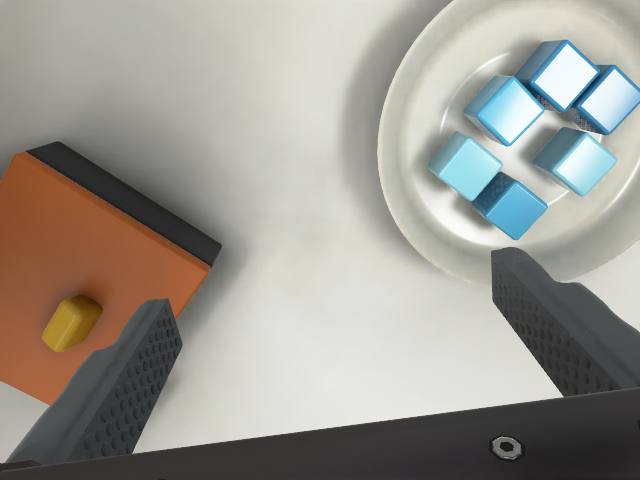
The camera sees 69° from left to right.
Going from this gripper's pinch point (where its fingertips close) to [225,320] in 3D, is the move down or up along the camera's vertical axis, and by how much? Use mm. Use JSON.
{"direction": "down", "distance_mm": 28}

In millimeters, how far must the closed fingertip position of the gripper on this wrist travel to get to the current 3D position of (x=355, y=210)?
100

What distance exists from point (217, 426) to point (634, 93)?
0.297 meters

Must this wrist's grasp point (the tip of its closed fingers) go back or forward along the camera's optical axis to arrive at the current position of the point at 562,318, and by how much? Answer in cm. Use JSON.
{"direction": "back", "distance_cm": 4.9}

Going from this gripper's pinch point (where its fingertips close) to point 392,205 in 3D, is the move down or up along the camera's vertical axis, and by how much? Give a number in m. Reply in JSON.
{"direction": "up", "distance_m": 0.037}

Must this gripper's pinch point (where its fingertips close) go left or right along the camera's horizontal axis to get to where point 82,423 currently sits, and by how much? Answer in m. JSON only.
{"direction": "left", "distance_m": 0.058}

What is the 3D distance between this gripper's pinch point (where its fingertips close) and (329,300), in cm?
11.3

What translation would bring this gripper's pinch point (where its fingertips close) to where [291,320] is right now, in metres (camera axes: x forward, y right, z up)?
(0.116, -0.021, -0.028)

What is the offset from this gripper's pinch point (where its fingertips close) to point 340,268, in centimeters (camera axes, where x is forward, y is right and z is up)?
(10.4, 0.8, 0.4)

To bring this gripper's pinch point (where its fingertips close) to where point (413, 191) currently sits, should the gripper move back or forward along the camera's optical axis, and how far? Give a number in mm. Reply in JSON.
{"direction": "forward", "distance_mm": 76}

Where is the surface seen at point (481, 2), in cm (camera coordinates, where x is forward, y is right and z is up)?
(20.0, 7.0, 10.2)

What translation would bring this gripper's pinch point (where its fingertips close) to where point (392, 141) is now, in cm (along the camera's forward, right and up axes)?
(5.9, 3.1, 6.8)

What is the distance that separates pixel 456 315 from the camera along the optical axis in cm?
27.9

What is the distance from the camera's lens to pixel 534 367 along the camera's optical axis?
0.960 ft

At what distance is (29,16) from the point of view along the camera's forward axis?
0.717ft

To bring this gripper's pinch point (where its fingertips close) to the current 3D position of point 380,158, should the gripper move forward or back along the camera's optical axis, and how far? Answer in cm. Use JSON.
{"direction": "forward", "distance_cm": 5.3}

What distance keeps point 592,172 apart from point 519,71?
0.058 meters

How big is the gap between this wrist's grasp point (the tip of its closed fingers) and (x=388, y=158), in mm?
88

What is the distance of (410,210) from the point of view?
0.236 metres

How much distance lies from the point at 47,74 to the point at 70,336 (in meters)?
0.128
